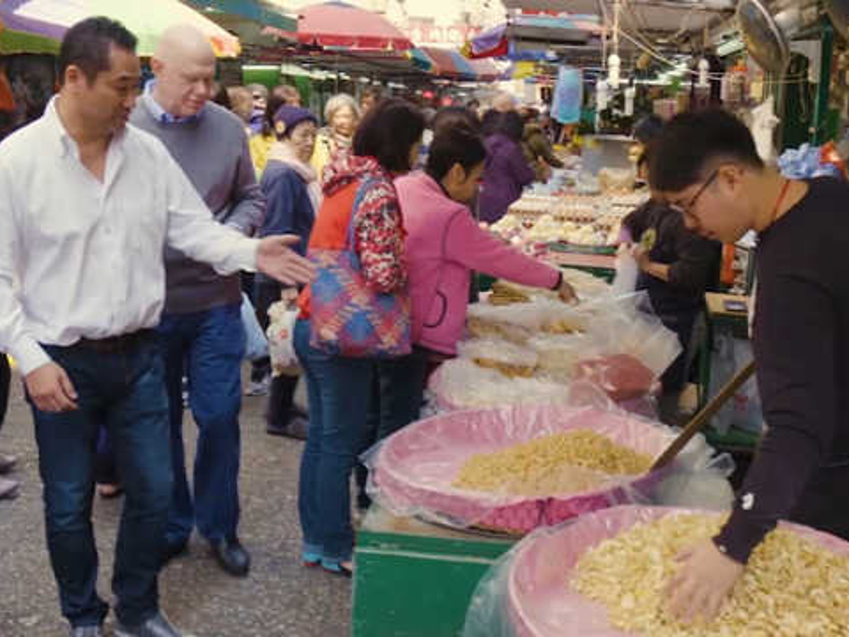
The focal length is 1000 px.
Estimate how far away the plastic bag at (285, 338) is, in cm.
538.7
